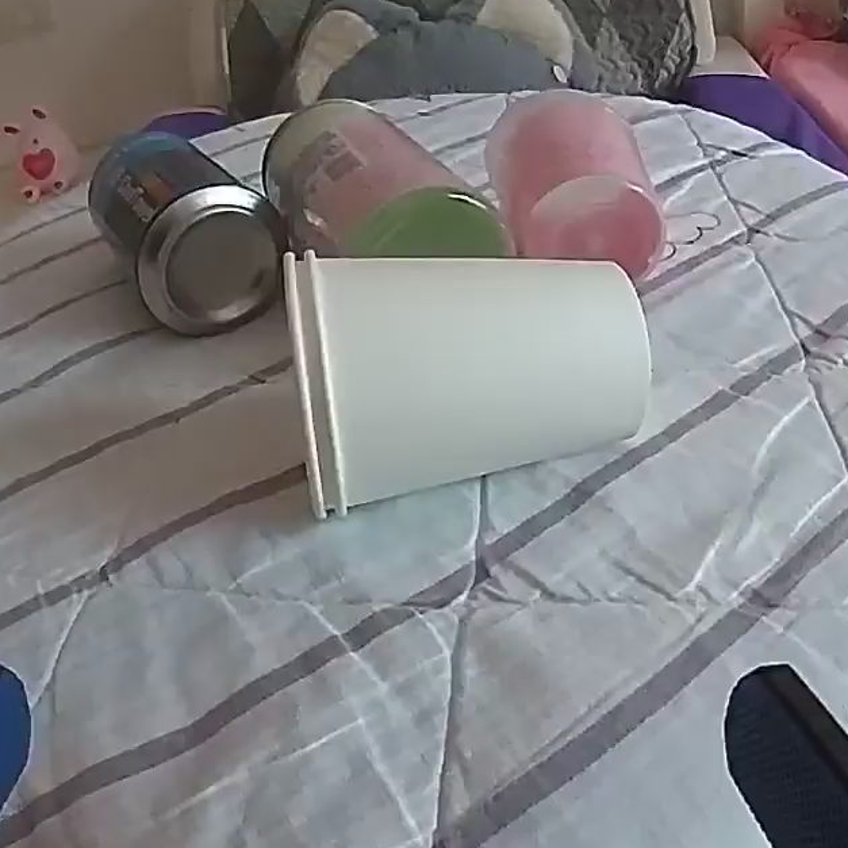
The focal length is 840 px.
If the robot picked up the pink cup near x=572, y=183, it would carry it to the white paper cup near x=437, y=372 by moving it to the left in the frame.
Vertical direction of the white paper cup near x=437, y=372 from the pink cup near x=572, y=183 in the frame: down
